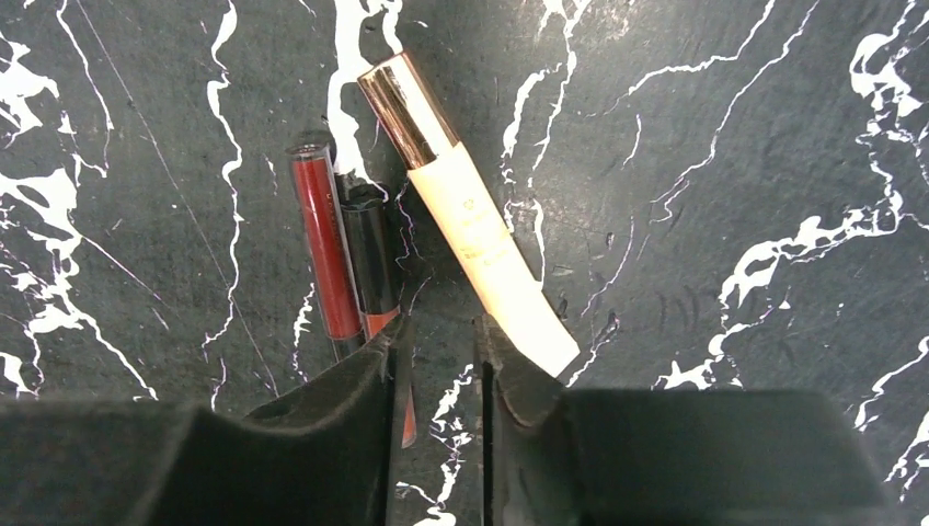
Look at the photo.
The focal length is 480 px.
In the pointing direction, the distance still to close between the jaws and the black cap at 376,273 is eighteen millimetres.
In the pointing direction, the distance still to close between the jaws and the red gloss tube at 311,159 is thirty-three millimetres.
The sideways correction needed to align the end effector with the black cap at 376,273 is twenty-one millimetres to the left.
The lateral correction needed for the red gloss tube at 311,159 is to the left.
